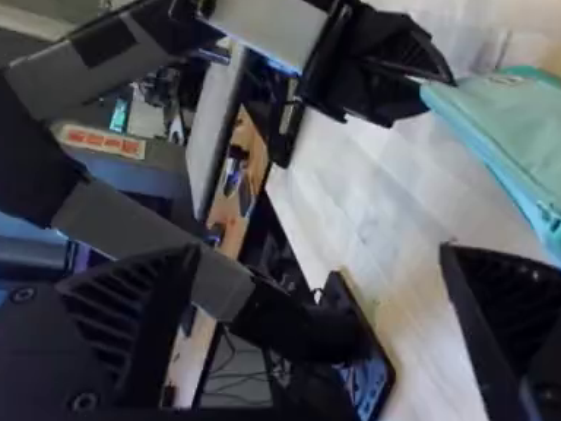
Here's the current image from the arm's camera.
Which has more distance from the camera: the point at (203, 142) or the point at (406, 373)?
The point at (203, 142).
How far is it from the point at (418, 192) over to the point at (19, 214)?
Approximately 14.7 inches.
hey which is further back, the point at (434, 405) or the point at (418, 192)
The point at (418, 192).
